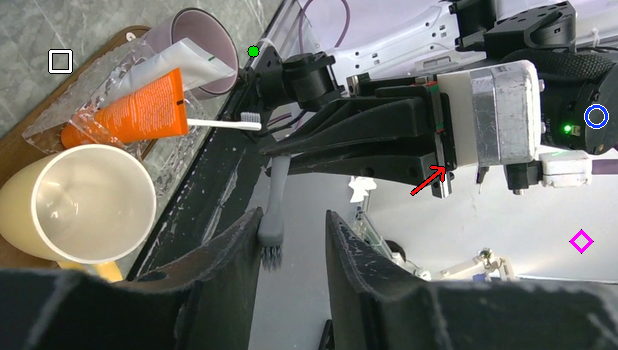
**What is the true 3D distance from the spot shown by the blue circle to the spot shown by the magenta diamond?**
Around 152.7 cm

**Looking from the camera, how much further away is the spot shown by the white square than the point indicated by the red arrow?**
Around 12.0 cm

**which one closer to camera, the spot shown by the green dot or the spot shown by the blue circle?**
The spot shown by the blue circle

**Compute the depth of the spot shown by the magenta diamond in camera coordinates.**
Around 134.1 cm

